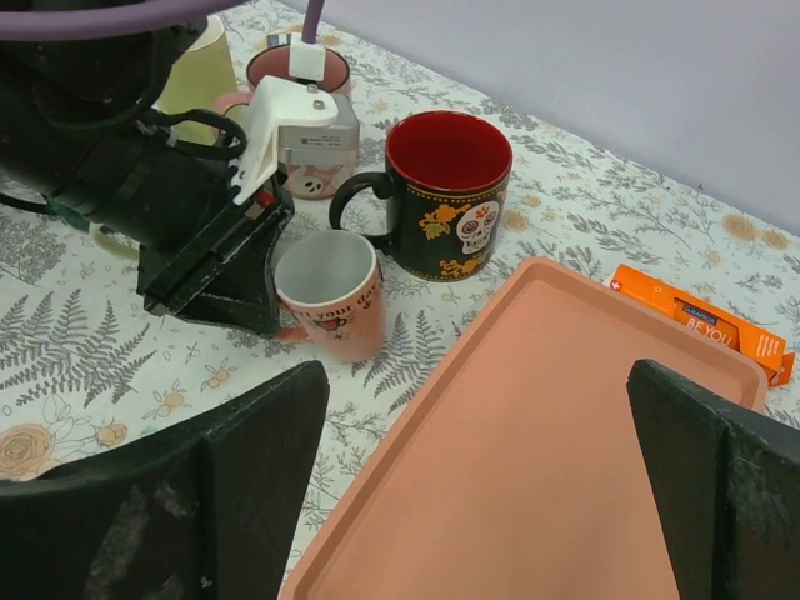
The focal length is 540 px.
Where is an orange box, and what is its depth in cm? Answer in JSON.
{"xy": [660, 296], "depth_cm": 47.6}
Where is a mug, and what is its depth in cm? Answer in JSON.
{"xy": [450, 231], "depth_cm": 44.4}
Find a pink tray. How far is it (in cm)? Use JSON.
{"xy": [495, 509], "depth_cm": 37.1}
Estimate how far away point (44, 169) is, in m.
0.235
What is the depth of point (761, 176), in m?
0.586
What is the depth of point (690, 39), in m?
0.531
